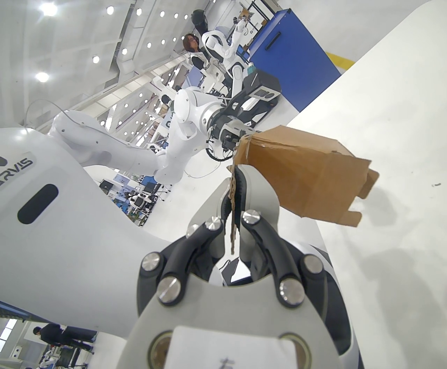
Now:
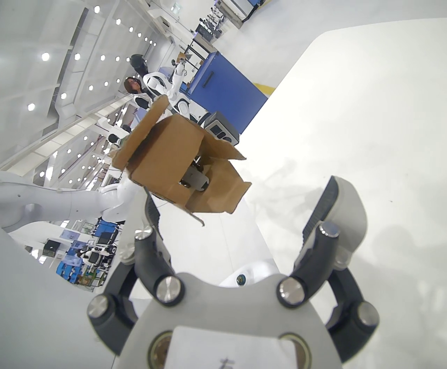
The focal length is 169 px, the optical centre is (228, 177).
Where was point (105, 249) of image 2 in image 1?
[148, 197]
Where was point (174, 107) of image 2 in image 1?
[228, 70]
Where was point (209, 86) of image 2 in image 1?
[273, 48]
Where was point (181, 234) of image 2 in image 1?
hidden
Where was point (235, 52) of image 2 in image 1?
[305, 11]
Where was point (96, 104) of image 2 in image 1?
[153, 62]
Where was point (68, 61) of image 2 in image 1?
[131, 16]
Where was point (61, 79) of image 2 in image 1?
[123, 34]
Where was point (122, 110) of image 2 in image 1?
[175, 71]
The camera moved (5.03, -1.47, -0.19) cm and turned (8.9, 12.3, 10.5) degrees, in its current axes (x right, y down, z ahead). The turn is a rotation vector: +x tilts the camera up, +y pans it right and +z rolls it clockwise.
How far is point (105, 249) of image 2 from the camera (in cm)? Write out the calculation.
Same point in image 1: (148, 197)
Lens distortion: too large to triangulate
Depth by eye ≈ 388.9 cm
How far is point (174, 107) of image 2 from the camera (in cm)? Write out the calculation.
Same point in image 1: (228, 70)
Lens distortion: small
Without the rotation = (228, 70) rotated by (-8.9, -12.3, -10.5) degrees = (176, 106)
Parallax in x = 176 − 174 = 2 px, too small to triangulate
Depth by eye ≈ 251.5 cm
